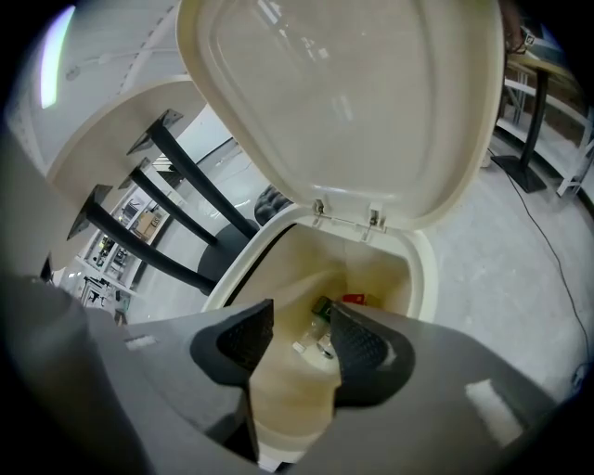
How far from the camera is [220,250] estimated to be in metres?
0.845

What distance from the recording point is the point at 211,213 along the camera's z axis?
58.02 inches

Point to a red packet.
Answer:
(355, 300)

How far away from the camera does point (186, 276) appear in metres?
0.591

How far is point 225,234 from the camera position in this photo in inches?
36.18

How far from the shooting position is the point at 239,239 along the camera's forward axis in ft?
2.706

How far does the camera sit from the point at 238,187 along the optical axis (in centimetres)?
156.7

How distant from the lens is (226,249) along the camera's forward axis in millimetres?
826

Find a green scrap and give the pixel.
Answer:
(323,307)
